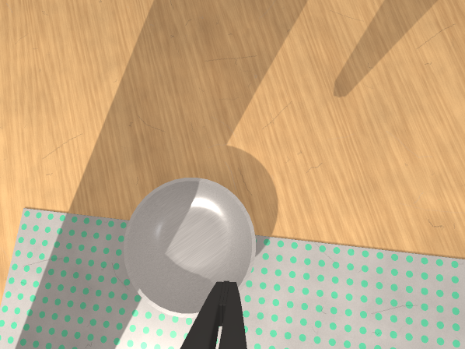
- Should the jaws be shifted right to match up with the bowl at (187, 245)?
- No.
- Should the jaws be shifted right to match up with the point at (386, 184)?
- Yes.
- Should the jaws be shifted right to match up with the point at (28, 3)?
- No.
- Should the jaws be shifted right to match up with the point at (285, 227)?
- Yes.
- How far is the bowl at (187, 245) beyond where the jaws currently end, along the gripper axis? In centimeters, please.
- ~10.1 cm.
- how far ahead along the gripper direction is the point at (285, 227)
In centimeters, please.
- ~10.3 cm.
